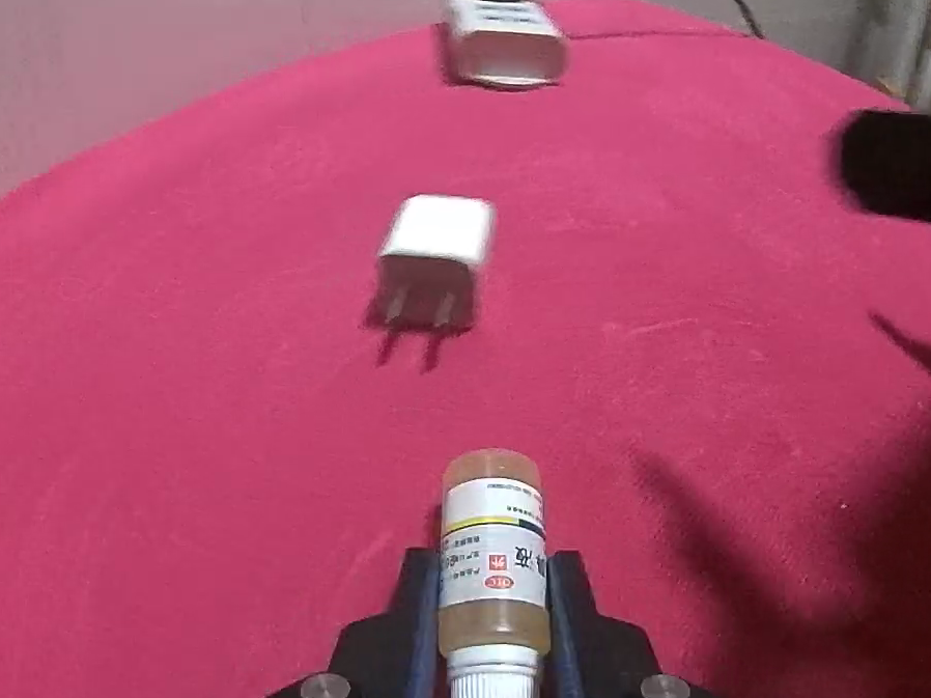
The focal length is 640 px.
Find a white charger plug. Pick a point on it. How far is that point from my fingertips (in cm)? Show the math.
Where the fingertips would meet: pixel (486, 587), depth: about 13.1 cm
White charger plug: pixel (438, 251), depth: about 15.6 cm
Ahead = object depth - fingertip depth = 15.6 - 13.1 = 2.5 cm
Right of the fingertips: about -1.2 cm
Down from the fingertips: about -7.7 cm
Total distance = sqrt(ahead^2 + right^2 + down^2) = sqrt(2.5^2 + (-1.2)^2 + (-7.7)^2) = 8.2 cm
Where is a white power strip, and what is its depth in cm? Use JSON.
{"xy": [503, 38], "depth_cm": 27.1}
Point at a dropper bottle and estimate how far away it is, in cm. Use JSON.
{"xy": [495, 573], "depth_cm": 10.8}
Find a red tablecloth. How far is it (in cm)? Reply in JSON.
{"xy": [83, 521], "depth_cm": 13.0}
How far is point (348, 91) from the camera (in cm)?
28.1
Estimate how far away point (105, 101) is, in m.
0.244
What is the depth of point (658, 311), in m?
0.184
